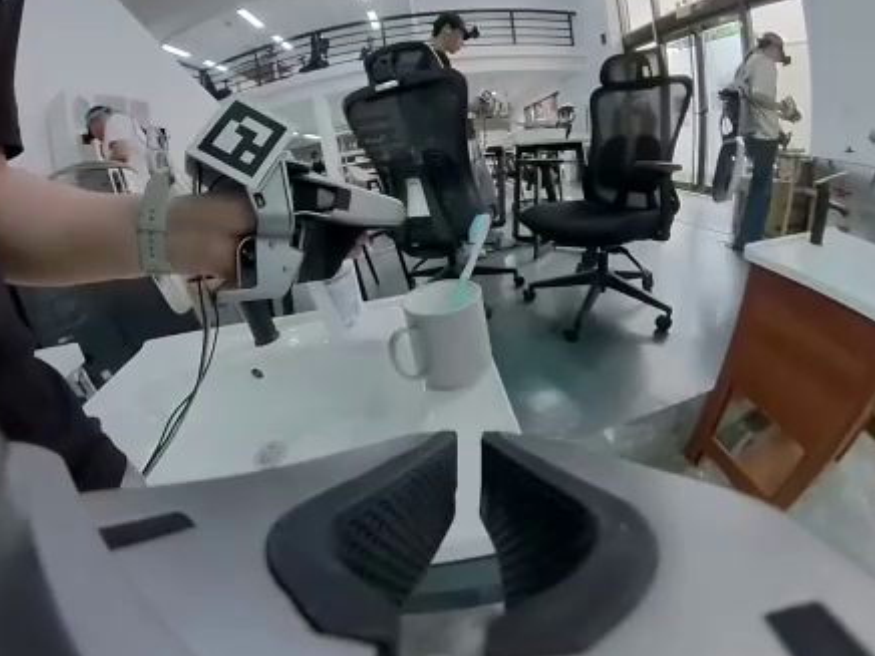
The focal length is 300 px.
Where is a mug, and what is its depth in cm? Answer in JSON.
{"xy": [448, 336], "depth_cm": 28.1}
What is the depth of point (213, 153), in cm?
17.6
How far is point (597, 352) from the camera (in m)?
1.054
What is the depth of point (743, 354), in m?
0.629
